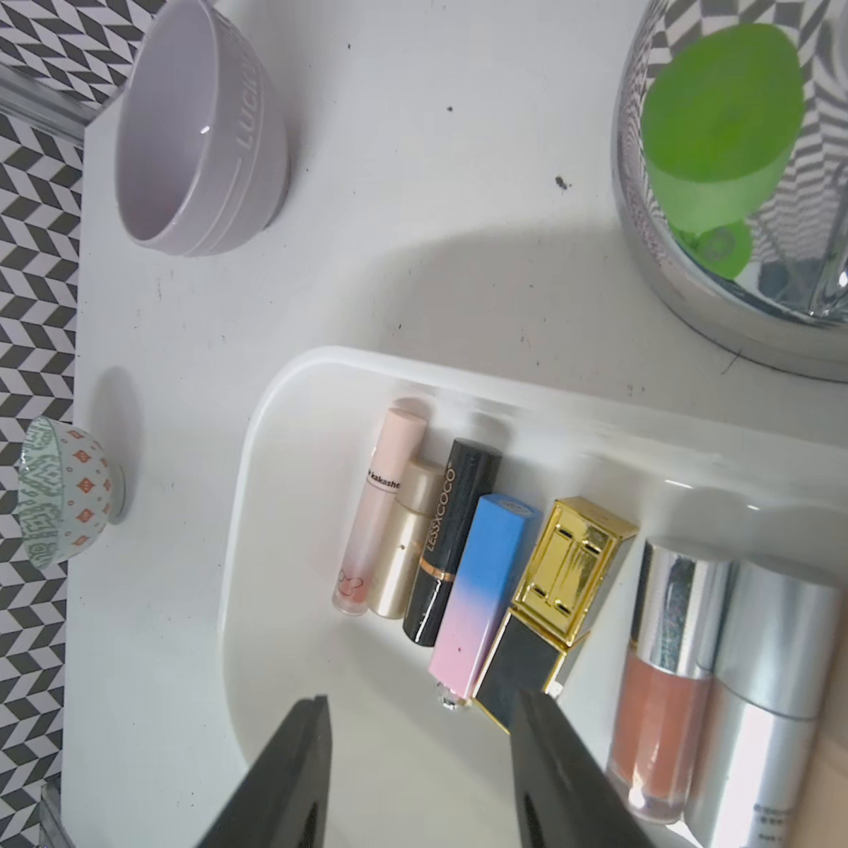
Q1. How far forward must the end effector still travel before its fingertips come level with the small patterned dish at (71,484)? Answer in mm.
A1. 246

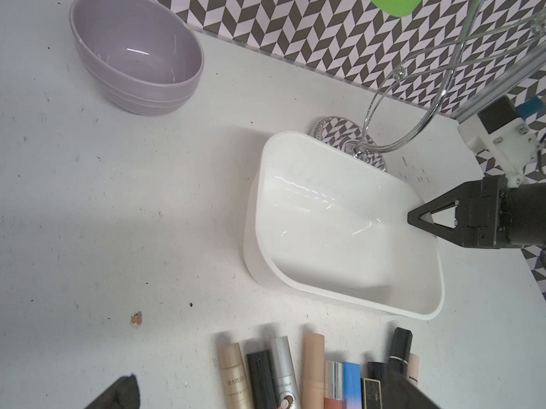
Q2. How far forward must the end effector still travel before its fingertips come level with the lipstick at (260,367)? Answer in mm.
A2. 98

